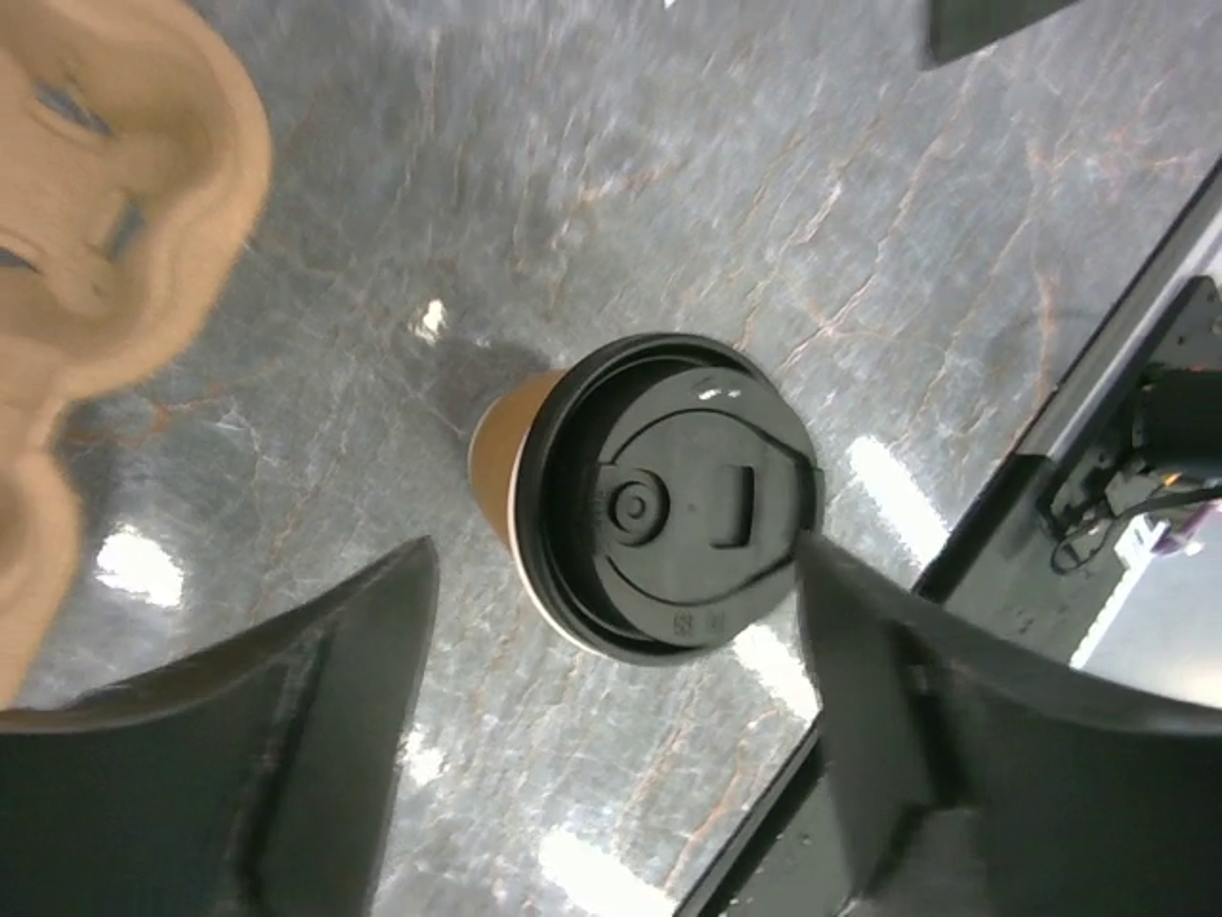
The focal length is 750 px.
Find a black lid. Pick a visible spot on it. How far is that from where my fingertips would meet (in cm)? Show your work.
Where the fingertips would meet: pixel (613, 555), depth: about 14.9 cm
Black lid: pixel (669, 488), depth: about 18.2 cm
Ahead = object depth - fingertip depth = 18.2 - 14.9 = 3.3 cm
Right of the fingertips: about 1.3 cm
Down from the fingertips: about -1.2 cm
Distance = sqrt(ahead^2 + right^2 + down^2) = sqrt(3.3^2 + 1.3^2 + (-1.2)^2) = 3.7 cm
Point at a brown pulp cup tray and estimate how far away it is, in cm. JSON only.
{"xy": [134, 125], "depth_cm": 21.0}
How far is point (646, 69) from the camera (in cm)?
28.6
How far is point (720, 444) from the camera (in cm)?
18.9
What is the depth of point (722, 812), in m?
0.346
